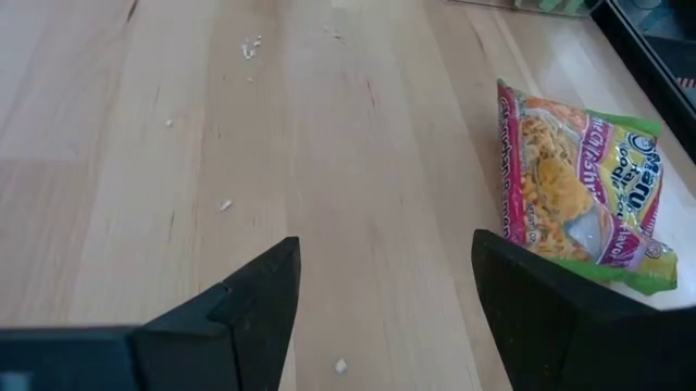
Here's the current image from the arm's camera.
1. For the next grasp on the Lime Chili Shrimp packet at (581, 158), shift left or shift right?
Right
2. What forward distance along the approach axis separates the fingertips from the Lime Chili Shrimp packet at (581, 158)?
11.2 centimetres
